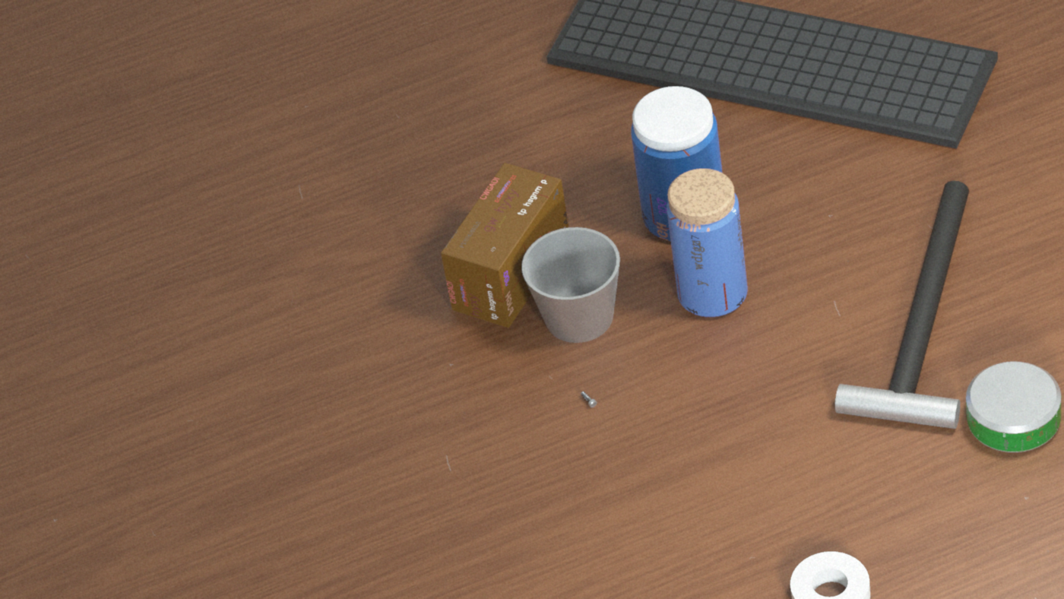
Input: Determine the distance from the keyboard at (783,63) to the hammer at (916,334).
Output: 0.40 metres
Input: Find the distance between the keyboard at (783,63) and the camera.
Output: 3.58 metres
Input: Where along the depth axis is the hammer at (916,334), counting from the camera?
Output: 3.30 metres
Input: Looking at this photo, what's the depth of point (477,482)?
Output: 3.27 metres
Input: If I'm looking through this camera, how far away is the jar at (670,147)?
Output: 3.35 metres
